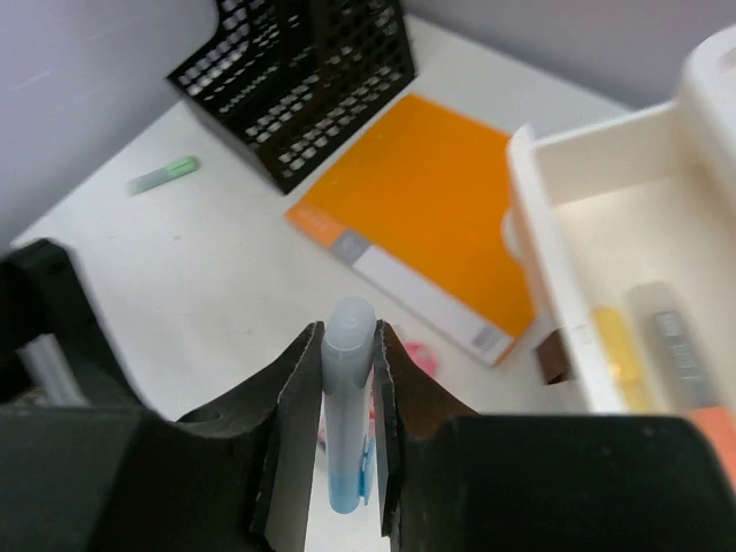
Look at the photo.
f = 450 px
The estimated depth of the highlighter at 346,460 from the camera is 168mm.
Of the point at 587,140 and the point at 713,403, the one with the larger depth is the point at 587,140.
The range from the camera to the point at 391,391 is 90mm.
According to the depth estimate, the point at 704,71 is 221mm from the camera.
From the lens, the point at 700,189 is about 277mm away.
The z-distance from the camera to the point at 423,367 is 423mm.
